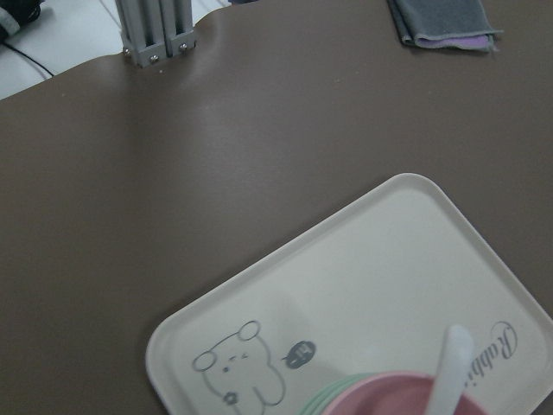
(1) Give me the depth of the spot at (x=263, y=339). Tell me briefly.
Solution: I'd say 32.0 centimetres.
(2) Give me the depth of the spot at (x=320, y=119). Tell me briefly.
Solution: I'd say 41.3 centimetres.
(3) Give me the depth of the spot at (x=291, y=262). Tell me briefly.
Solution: I'd say 34.8 centimetres.
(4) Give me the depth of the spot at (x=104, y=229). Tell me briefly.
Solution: I'd say 33.5 centimetres.
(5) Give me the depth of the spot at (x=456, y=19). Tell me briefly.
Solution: I'd say 49.2 centimetres.
